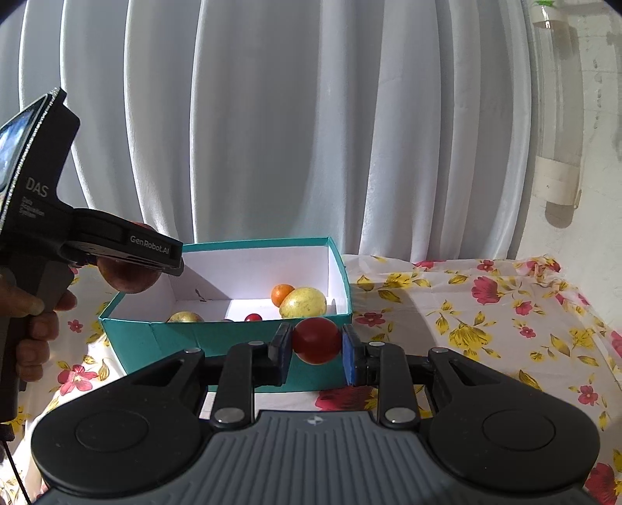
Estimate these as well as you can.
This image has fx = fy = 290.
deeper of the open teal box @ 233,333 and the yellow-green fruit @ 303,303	the yellow-green fruit
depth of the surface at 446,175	20.7 in
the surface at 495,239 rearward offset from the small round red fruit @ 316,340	18.7 in
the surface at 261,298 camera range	19.2 in
